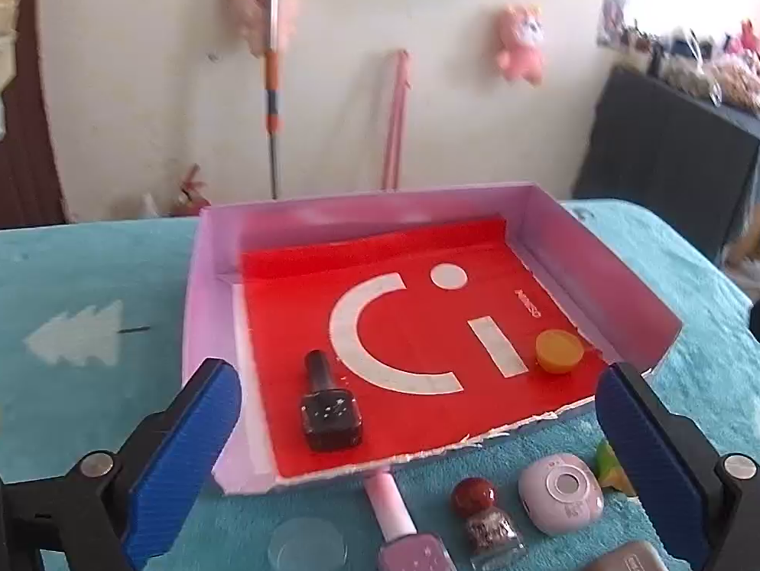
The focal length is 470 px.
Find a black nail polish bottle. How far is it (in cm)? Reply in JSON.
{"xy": [329, 412], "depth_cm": 25.9}
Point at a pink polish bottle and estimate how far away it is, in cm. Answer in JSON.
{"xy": [408, 543], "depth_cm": 19.8}
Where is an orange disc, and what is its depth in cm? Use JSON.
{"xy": [559, 352], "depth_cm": 32.6}
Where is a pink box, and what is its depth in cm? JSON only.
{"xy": [603, 266], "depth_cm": 36.7}
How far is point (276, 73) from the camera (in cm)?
108.1
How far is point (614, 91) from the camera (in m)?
1.49
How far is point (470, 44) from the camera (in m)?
1.32
